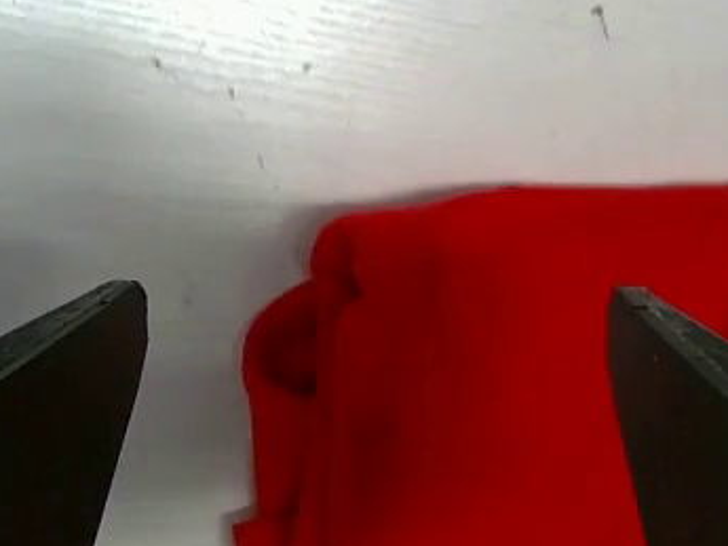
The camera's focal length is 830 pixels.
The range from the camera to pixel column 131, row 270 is 210 mm.
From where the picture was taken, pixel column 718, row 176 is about 262 mm away.
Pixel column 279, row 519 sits 233 mm from the camera.
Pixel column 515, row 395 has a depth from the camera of 240 mm.
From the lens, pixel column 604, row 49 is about 236 mm away.
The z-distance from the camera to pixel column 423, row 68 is 220 mm.
